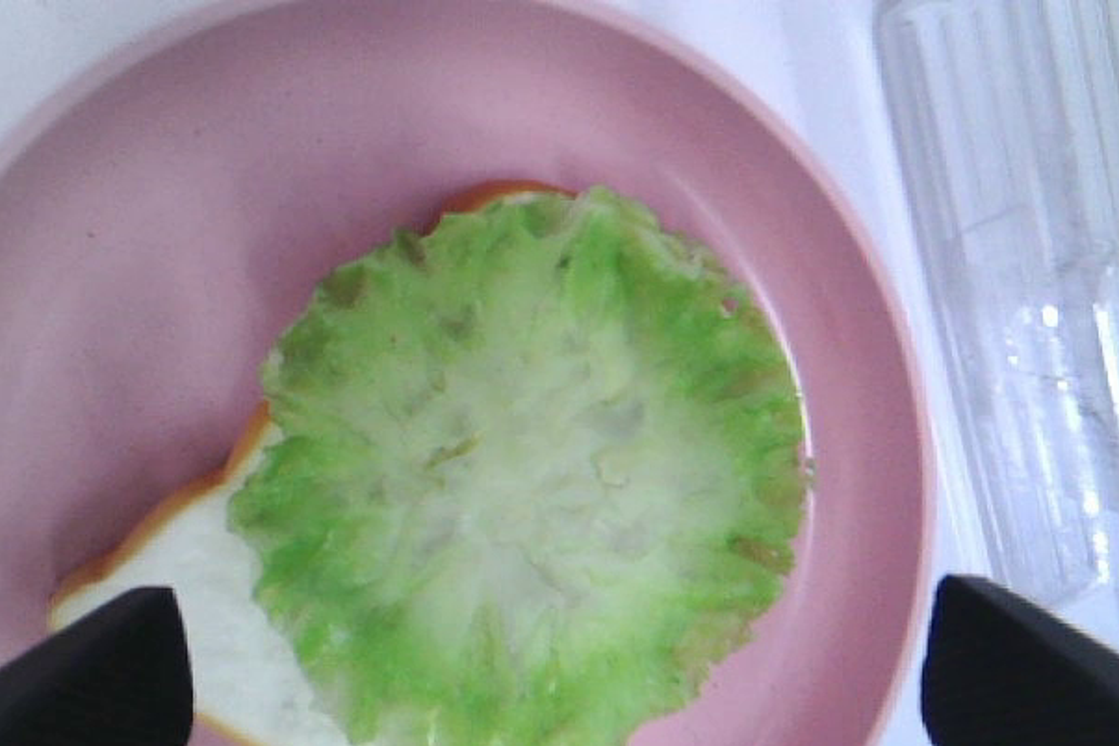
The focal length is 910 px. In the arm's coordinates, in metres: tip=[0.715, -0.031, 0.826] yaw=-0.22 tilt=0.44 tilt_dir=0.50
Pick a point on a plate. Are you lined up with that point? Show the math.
Plate: pixel (158, 221)
Spot straight below the gripper: (448, 547)
Error right in the picture: about -0.051 m
Error up in the picture: about 0.059 m
Picture right, in the arm's axes = (cos(yaw), sin(yaw)) = (cos(-0.22), sin(-0.22)) = (0.976, -0.218)
Picture up, in the arm's axes = (-sin(yaw), cos(yaw)) = (0.218, 0.976)
Move = error right * picture right + error up * picture up = -0.051 * (0.976, -0.218) + 0.059 * (0.218, 0.976) = (-0.037, 0.069) m
Goal = tip + move = (0.715, -0.031) + (-0.037, 0.069) = (0.678, 0.038) m
Distance to move = sqrt((-0.037)^2 + 0.069^2) = 0.078 m
Lined up (within 0.02 m)? 0.078 >= 0.02, so no
